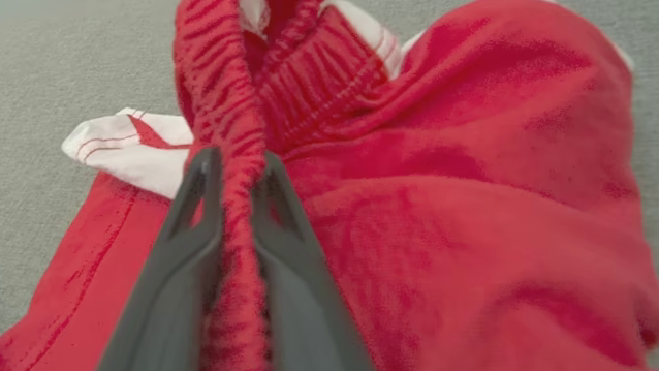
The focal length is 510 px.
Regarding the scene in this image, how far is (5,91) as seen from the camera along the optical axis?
316mm

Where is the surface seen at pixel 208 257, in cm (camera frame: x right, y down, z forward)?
(-1.8, 1.1, 7.5)

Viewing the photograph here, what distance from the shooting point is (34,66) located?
0.327 m

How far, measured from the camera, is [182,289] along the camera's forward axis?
0.227 ft

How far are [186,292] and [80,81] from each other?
0.887ft

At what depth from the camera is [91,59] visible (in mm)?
305

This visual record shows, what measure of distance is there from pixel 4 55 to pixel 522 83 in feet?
1.269

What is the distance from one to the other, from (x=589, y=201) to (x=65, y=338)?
0.160 meters

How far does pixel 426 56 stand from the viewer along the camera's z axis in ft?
0.501

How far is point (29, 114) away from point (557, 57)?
0.919 ft

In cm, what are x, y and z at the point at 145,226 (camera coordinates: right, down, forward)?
(-6.7, 1.6, 18.2)

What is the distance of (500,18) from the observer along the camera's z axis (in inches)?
5.73

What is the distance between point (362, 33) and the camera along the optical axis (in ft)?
0.483

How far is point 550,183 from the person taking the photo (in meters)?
0.142

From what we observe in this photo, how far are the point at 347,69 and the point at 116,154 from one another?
0.101 meters

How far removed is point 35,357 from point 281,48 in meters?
0.130

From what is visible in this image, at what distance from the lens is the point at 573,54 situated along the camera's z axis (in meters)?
0.143

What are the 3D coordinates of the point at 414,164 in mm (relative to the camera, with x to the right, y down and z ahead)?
(22, -6, 145)
